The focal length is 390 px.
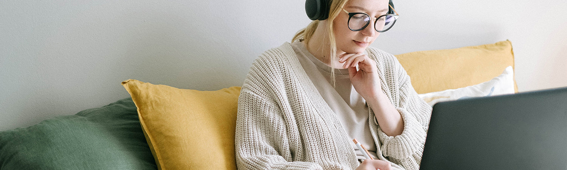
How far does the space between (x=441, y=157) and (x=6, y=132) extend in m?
0.96

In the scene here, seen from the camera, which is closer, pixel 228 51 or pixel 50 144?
pixel 50 144

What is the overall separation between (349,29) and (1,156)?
2.96 ft

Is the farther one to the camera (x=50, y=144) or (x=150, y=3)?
(x=150, y=3)

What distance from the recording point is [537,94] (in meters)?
0.63

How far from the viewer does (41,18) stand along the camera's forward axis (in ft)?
3.58

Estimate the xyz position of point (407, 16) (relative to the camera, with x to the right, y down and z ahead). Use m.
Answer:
(0.57, -0.32, 1.82)

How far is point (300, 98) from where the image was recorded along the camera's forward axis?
3.64 ft

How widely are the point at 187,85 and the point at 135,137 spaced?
0.36 metres

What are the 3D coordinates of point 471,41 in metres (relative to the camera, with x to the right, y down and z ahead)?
(0.96, -0.22, 2.02)

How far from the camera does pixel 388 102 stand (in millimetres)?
1175

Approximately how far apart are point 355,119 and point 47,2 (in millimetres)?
941

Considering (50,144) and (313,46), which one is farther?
(313,46)

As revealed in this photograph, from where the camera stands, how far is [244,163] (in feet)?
3.36

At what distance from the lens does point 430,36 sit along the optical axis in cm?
191

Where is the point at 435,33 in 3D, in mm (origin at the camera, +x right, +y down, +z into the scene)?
(742, -252, 1916)

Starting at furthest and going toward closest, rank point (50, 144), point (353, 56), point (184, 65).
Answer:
point (184, 65) → point (353, 56) → point (50, 144)

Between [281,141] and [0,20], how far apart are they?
81 cm

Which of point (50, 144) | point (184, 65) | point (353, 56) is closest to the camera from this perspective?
point (50, 144)

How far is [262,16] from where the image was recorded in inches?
58.9

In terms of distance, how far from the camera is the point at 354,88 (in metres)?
1.25

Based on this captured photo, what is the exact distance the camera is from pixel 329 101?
1.19 m

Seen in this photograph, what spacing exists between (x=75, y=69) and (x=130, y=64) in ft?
0.52
